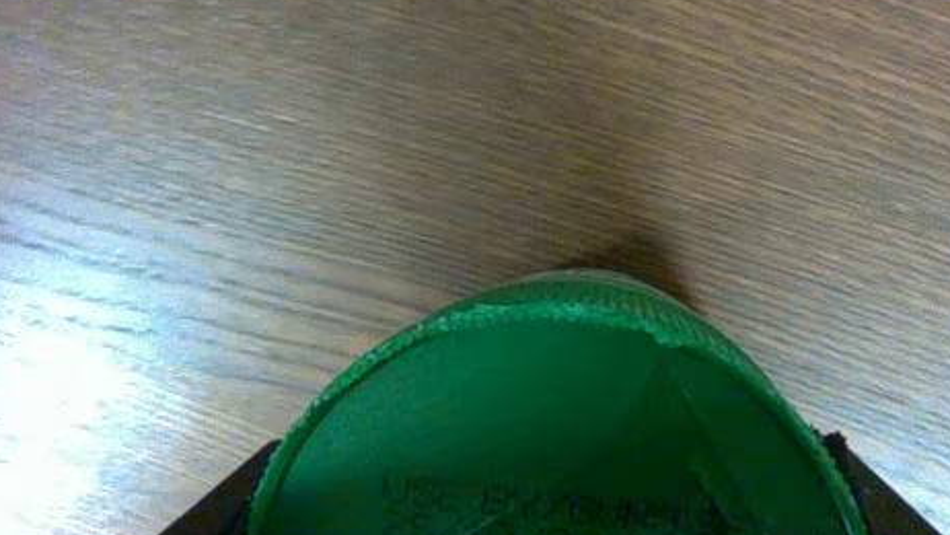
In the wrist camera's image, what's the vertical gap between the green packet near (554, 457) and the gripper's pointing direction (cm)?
Jog 2.3 centimetres up.
